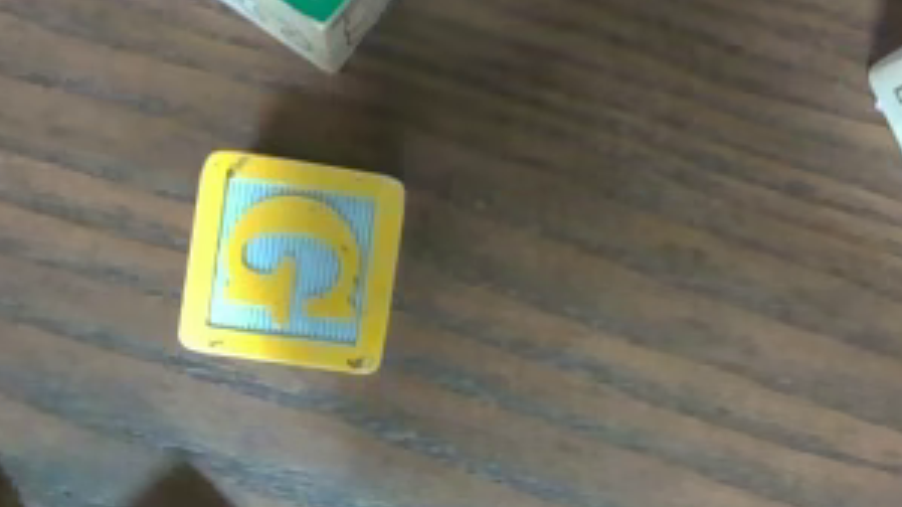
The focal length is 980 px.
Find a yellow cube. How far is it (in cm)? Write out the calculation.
Position in the image: (297, 221)
Opposite edges: (190, 248), (393, 277)
Apparent span = √((393 - 190)² + (277 - 248)²) = 205 px
True span ≈ 3.0 cm
Depth = focal length · true span / apparent span = 980 · 3.0 / 205 = 14.3 cm
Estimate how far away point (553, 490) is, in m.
0.182
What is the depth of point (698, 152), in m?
0.184
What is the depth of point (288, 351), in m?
0.147
